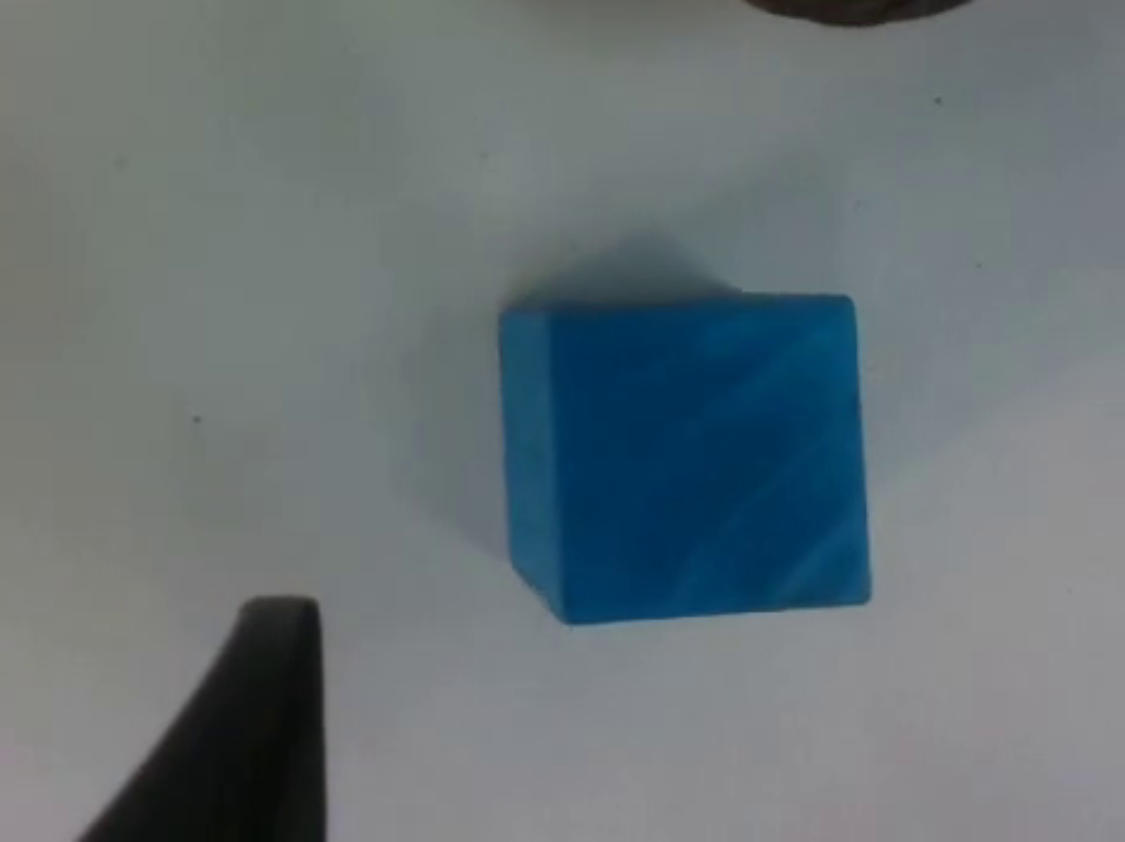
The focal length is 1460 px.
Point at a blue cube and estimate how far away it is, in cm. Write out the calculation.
Pixel: (685, 436)
Opposite edges: (675, 304), (693, 615)
Size in pixels = sqrt((693 - 675)**2 + (615 - 304)**2) = 312 px
Real size ~ 4.8 cm
Depth = focal length * real size / size in pixels = 1460 * 4.8 / 312 = 22.5 cm
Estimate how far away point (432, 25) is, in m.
0.276
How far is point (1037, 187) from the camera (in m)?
0.282
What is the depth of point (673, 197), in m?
0.278
